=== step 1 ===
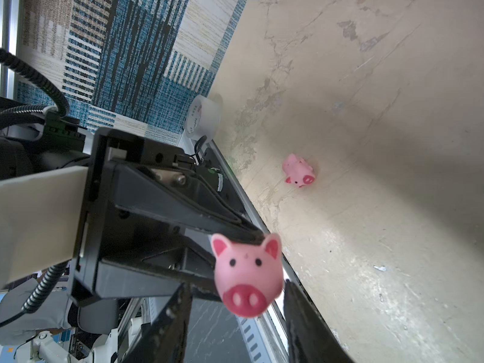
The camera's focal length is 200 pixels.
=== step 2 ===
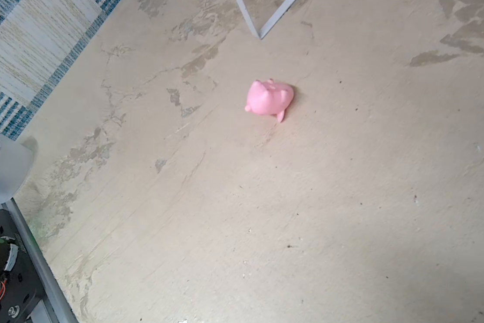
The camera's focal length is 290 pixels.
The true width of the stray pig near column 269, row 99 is 41 mm.
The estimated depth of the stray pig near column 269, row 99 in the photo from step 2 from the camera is 264 mm.
